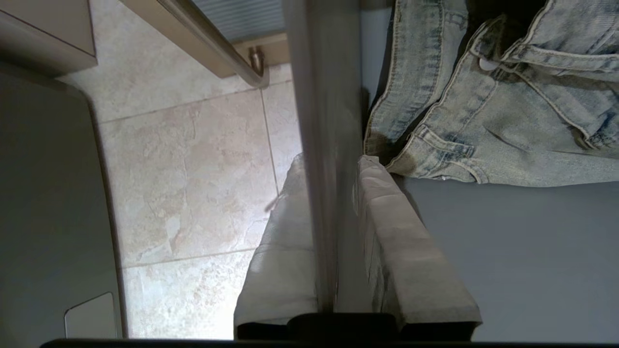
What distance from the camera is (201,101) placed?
0.73m

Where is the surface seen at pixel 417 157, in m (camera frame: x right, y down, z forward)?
(0.094, -0.016, 0.273)

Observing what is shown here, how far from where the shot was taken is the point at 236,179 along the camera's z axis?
705 mm

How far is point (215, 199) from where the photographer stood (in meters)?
0.71

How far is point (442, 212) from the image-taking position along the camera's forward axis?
0.868 feet

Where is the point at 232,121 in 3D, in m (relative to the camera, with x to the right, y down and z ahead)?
(-0.175, -0.127, 0.716)

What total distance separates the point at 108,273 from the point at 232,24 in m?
0.60

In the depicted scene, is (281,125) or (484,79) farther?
(281,125)

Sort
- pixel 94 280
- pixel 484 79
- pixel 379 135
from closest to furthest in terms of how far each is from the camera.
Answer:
pixel 484 79
pixel 379 135
pixel 94 280

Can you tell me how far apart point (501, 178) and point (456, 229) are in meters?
0.06

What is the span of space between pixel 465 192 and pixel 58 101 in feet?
2.65

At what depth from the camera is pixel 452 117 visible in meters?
0.25

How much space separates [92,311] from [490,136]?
0.77 m

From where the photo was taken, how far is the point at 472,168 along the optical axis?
269mm

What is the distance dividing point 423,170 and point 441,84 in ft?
0.24

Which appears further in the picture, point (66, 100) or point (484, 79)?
point (66, 100)

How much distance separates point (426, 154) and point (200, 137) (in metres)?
0.58

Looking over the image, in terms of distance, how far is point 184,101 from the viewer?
74.0 centimetres

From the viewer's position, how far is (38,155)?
0.59 metres

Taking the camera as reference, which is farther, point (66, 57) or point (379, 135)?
point (66, 57)

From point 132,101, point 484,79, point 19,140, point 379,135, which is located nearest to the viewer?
point 484,79

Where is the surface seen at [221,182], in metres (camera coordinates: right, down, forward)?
(-0.198, 0.013, 0.710)

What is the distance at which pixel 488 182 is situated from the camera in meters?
0.27
